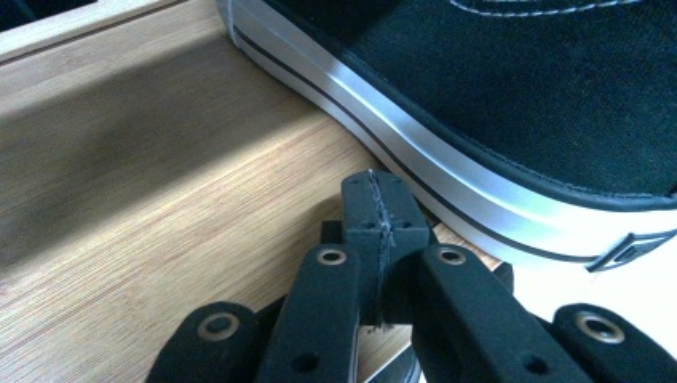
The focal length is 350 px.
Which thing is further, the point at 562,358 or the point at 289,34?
the point at 289,34

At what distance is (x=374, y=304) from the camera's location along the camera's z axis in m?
0.081

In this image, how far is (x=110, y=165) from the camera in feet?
0.427

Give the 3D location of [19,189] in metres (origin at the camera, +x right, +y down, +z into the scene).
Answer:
(-0.116, -0.001, 0.125)

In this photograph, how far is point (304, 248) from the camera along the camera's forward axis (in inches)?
4.27

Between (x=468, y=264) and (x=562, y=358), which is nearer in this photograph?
(x=562, y=358)

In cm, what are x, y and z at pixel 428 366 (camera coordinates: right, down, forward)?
(1.8, 3.5, 7.0)

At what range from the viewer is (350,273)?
0.217ft

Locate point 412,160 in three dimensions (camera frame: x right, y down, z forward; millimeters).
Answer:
(26, -11, 120)

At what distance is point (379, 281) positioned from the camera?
0.080 metres

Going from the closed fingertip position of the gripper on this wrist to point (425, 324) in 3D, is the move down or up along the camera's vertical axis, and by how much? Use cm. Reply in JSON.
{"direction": "down", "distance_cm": 2.0}

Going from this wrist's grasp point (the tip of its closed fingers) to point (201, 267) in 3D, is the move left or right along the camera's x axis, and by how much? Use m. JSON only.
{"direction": "left", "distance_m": 0.051}

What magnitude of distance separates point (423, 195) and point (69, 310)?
114 millimetres

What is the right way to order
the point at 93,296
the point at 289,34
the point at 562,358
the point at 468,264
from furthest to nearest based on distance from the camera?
the point at 289,34, the point at 93,296, the point at 468,264, the point at 562,358

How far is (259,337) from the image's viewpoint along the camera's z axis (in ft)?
0.193

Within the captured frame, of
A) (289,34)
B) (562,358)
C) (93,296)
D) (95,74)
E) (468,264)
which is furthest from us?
(95,74)

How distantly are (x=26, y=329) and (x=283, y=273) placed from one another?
73mm

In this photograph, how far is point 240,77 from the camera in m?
0.157

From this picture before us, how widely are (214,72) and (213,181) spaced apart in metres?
0.063

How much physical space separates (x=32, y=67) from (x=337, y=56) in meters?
0.154

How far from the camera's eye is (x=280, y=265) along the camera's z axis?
0.106 meters

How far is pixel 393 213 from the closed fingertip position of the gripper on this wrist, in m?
0.031

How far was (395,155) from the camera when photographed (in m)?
0.125

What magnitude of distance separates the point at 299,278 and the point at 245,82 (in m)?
0.116

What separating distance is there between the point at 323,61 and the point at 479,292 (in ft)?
0.324

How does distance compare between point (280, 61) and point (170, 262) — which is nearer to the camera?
point (170, 262)

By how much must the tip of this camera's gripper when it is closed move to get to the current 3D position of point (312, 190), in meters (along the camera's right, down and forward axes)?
(-0.019, -0.008, 0.007)
